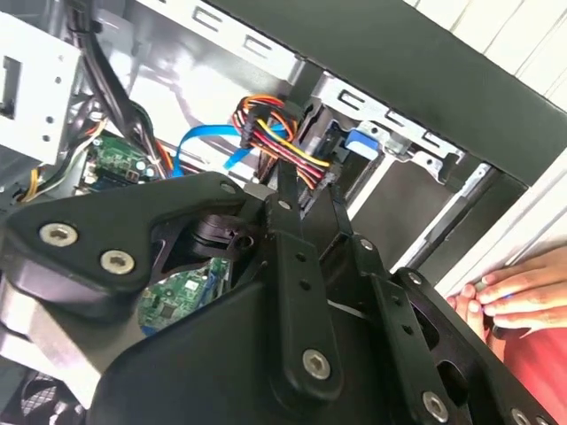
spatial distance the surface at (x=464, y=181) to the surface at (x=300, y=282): 133 millimetres
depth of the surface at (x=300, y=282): 85 millimetres
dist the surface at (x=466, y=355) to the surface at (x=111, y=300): 91 millimetres
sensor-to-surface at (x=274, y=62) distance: 150 millimetres
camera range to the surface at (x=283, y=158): 186 millimetres
